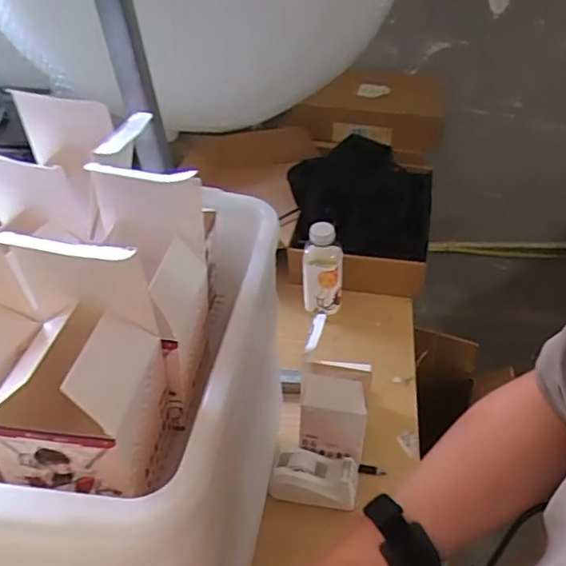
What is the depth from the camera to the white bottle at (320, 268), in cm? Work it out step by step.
Opposite edges: (324, 221), (322, 312)
Actual size across the line of sight: about 15.7 cm
Size in the image = sqrt((324 - 322)^2 + (312 - 221)^2) = 91 px
Focal length: about 550 px
Distance from the camera = focal length * actual size / size in the image = 550 * 15.7 / 91 = 94.9 cm
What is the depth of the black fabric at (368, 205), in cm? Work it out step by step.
Opposite edges: (287, 179), (432, 179)
Actual size across the line of sight: about 28.5 cm
Size in the image = 432 - 287 = 145 px
Distance from the camera = focal length * actual size / size in the image = 550 * 28.5 / 145 = 108.1 cm
